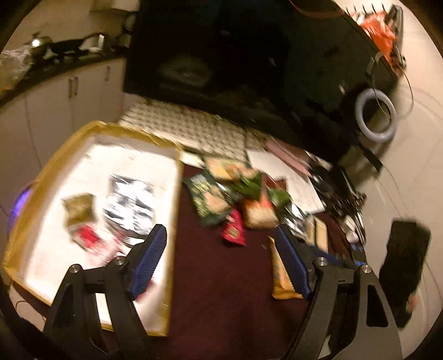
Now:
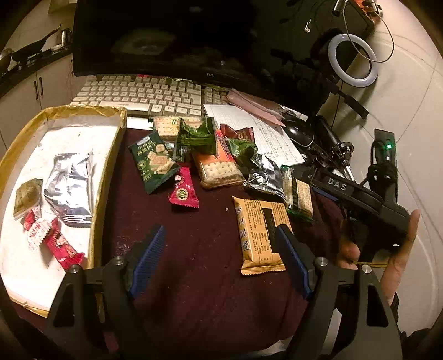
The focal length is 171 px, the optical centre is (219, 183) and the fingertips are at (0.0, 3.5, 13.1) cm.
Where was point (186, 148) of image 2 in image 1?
[239, 194]
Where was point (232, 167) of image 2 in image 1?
[270, 212]
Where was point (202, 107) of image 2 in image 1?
[245, 152]
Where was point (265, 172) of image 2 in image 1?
[294, 219]
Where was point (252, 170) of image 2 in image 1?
[284, 215]
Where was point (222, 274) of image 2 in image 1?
[257, 296]
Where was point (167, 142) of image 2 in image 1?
[219, 184]
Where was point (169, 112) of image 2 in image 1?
[218, 153]
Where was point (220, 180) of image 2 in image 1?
[261, 223]
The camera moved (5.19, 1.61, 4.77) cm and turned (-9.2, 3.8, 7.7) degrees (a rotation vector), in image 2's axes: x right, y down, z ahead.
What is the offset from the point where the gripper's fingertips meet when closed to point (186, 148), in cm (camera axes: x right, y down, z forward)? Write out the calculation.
In image 1: (239, 194)
Lens distortion: small
With the camera's turn undone = (239, 194) rotated by (9.2, -3.8, -7.7) degrees = (227, 165)
Parallax in x = 227 − 186 = 41 px
Pixels from centre = 227 − 219 = 8 px
Depth = (focal length × move right − pixels from centre × move ahead) / parallax = (171 × 5.19 − 8 × 4.77) / 41 = (887.49 − 38.16) / 41 = 849.33 / 41 = 20.7 cm
Right of the camera = (x − centre x) × depth / focal length = (186 − 219) × 20.7 / 171 = -4.0 cm
Down from the camera = (y − centre y) × depth / focal length = (148 − 183) × 20.7 / 171 = -4.2 cm
From the fingertips = (right, down, depth) − fingertips = (-4.0, -4.2, 20.7) − (0.0, 3.5, 13.1) = (-4.0, -7.7, 7.6) cm
Between the fingers? no
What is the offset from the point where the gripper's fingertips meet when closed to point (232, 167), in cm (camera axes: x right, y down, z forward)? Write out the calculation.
In image 1: (270, 212)
Lens distortion: too large to triangulate
Estimated depth ≈ 23.4 cm
Right of the camera = (x − centre x) × depth / focal length = (232 − 219) × 23.4 / 171 = 1.8 cm
Down from the camera = (y − centre y) × depth / focal length = (167 − 183) × 23.4 / 171 = -2.2 cm
From the fingertips = (right, down, depth) − fingertips = (1.8, -2.2, 23.4) − (0.0, 3.5, 13.1) = (1.8, -5.7, 10.3) cm
Between the fingers? no
